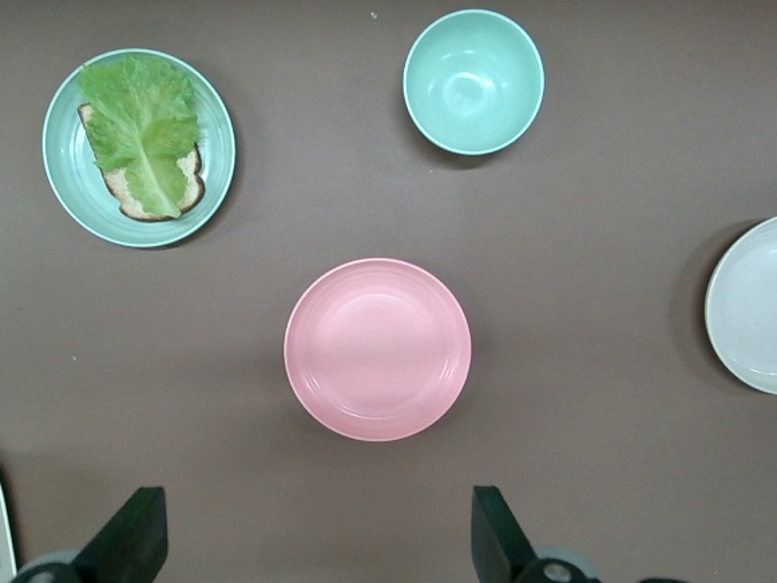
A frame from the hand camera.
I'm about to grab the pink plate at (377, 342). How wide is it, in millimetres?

197 millimeters

